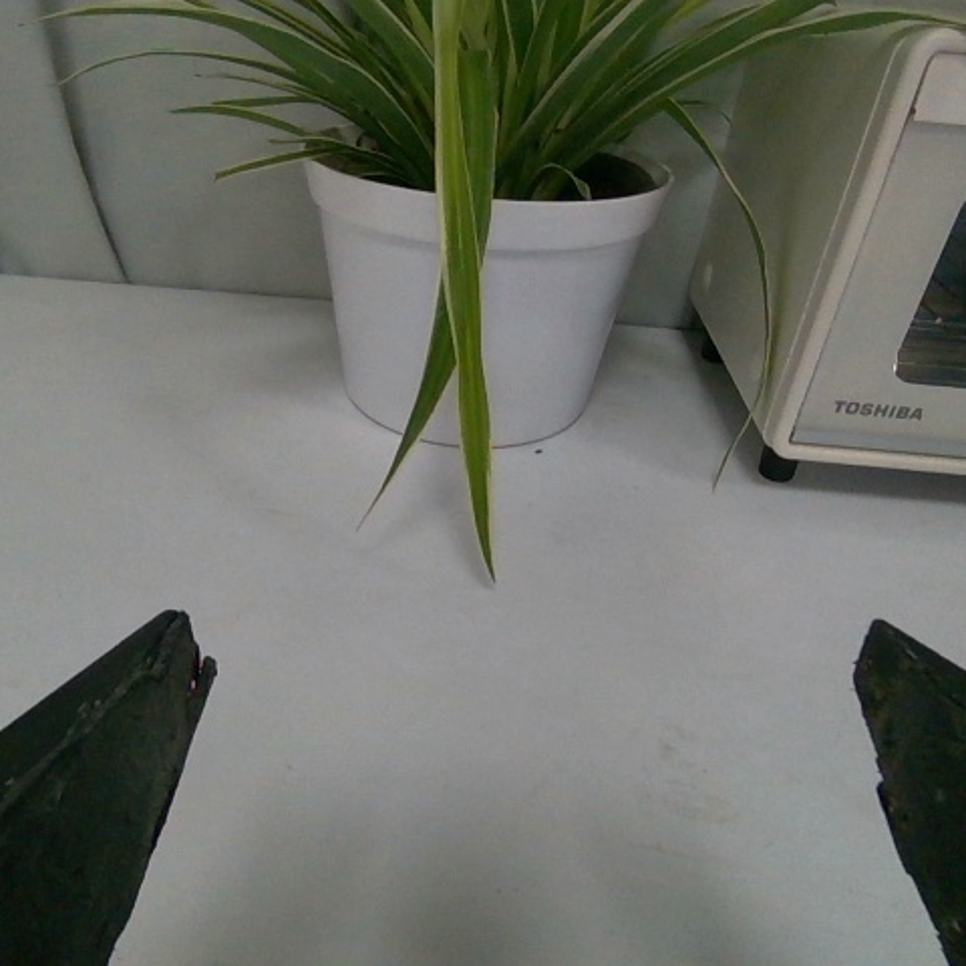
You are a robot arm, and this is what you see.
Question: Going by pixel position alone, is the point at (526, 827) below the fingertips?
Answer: Yes

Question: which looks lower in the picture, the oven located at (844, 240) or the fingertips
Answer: The fingertips

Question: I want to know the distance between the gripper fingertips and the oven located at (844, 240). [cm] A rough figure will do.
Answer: About 28 cm

